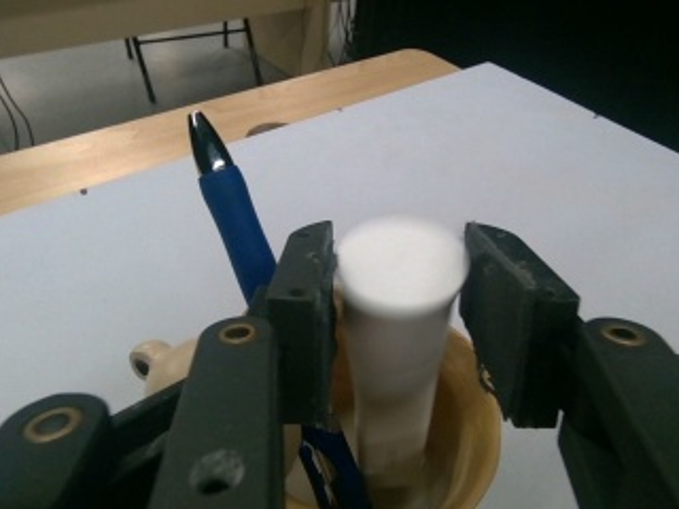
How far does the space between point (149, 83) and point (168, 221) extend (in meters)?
1.722

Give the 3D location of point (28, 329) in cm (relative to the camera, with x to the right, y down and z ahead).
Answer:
(-14.3, 3.5, 21.4)

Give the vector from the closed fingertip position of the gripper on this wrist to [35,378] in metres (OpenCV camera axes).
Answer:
(-0.142, 0.051, 0.086)

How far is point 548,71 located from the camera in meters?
1.043

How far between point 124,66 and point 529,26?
1637 millimetres

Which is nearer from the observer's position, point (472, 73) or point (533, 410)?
point (533, 410)

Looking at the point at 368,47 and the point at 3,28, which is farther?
the point at 368,47

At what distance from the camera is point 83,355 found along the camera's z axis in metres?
0.207

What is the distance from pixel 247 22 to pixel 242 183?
1.979m

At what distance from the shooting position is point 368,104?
0.389 meters

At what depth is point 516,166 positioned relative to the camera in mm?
340

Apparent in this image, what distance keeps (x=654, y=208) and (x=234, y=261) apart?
12.38 inches

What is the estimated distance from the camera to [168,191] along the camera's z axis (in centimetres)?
29.1

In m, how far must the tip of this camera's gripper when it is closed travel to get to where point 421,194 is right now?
0.206

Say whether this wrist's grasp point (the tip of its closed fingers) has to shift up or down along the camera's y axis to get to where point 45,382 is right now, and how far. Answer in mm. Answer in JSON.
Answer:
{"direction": "down", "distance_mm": 52}

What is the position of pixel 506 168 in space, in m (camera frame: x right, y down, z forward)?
(0.123, -0.064, 0.337)

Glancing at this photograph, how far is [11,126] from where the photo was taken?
1.559 m

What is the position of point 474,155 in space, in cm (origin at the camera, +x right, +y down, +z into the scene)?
(10.2, -7.5, 34.6)

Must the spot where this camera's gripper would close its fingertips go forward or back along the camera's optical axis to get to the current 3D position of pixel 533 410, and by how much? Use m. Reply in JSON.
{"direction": "back", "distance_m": 0.032}

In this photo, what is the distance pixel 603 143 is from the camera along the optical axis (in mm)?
373

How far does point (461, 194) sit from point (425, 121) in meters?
0.095

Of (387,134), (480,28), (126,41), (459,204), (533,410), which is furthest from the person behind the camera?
(126,41)

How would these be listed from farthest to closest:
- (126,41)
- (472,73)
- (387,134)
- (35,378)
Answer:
(126,41) > (472,73) > (387,134) > (35,378)

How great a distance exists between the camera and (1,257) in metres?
0.244

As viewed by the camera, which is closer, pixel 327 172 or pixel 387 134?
pixel 327 172

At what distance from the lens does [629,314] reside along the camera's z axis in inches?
9.60

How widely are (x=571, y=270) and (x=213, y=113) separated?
310 mm
